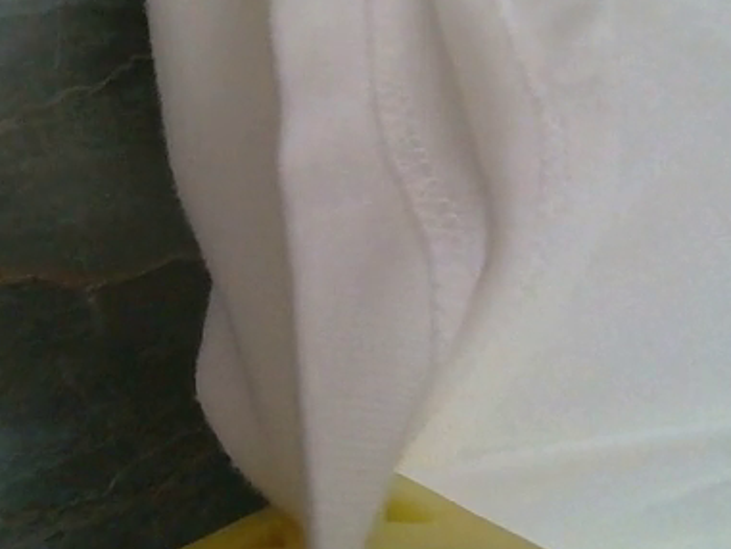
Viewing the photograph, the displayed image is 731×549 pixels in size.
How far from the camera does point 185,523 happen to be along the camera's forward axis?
140 mm

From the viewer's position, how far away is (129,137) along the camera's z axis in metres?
0.113

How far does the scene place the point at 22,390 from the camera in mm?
113

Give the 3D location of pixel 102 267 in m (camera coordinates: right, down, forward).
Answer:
(-0.041, -0.001, 0.117)

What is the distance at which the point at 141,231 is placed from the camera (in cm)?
11.9

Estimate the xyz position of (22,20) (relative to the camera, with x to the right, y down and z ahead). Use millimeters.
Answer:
(-47, -35, 99)

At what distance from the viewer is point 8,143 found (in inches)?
4.03

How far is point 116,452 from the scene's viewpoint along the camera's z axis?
4.99 inches

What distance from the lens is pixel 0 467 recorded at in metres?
0.115

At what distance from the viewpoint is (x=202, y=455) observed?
0.138m

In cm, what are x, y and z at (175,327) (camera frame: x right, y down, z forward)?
(-3.2, 0.9, 12.8)

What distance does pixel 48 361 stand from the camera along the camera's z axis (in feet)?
0.377
